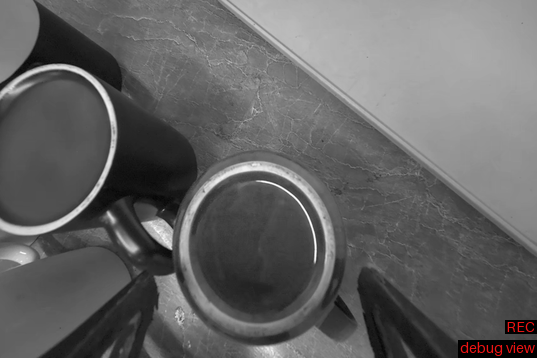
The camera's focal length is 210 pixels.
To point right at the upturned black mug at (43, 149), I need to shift 102 mm to the left and 45 mm up.
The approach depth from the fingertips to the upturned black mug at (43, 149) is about 34 mm.
